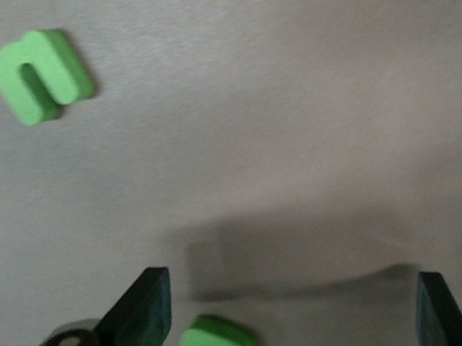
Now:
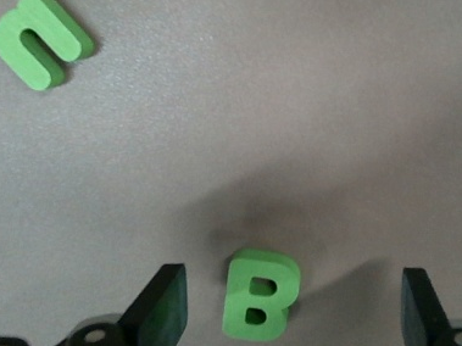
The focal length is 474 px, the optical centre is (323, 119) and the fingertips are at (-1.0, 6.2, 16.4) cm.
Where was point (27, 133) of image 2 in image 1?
[10, 162]
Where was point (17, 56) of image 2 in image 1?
[13, 87]
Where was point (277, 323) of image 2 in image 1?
out of view
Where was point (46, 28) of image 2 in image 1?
[46, 67]
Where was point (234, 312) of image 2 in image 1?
out of view
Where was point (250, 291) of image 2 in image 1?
out of view
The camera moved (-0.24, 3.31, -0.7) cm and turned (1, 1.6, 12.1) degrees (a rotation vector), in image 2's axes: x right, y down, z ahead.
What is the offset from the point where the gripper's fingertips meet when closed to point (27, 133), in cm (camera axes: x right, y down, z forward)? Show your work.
Same point in image 1: (10, 162)
Lens distortion: small
Without the rotation = (10, 162) rotated by (-1, -1.6, -12.1) degrees = (7, 239)
Disparity in y = 239 − 133 = 106 px
Pixels from centre = 239 − 119 = 120 px
Depth = (focal length × move down − pixels from centre × move ahead) / disparity = (474 × 3.31 − 120 × (-0.7)) / 106 = (1568.94 − (-84)) / 106 = 1652.94 / 106 = 15.6 cm
Right of the camera = (x − centre x) × depth / focal length = (27 − 323) × 15.6 / 474 = -9.7 cm
Down from the camera = (y − centre y) × depth / focal length = (133 − 119) × 15.6 / 474 = 0.5 cm
From the fingertips = (right, down, depth) − fingertips = (-9.7, 0.5, 15.6) − (-1.0, 6.2, 16.4) = (-8.7, -5.7, -0.8) cm
Would the fingertips close on that exact spot? no
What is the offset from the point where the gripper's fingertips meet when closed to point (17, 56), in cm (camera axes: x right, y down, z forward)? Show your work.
Same point in image 1: (13, 87)
Lens distortion: small
Without the rotation = (13, 87) rotated by (-1, -1.6, -12.1) degrees = (-5, 163)
Disparity in y = 163 − 56 = 107 px
Pixels from centre = 163 − 119 = 44 px
Depth = (focal length × move down − pixels from centre × move ahead) / disparity = (474 × 3.31 − 44 × (-0.7)) / 107 = (1568.94 − (-30.8)) / 107 = 1599.74 / 107 = 15.0 cm
Right of the camera = (x − centre x) × depth / focal length = (17 − 323) × 15.0 / 474 = -9.7 cm
Down from the camera = (y − centre y) × depth / focal length = (56 − 119) × 15.0 / 474 = -2.0 cm
From the fingertips = (right, down, depth) − fingertips = (-9.7, -2.0, 15.0) − (-1.0, 6.2, 16.4) = (-8.7, -8.2, -1.4) cm
Would the fingertips close on that exact spot? no
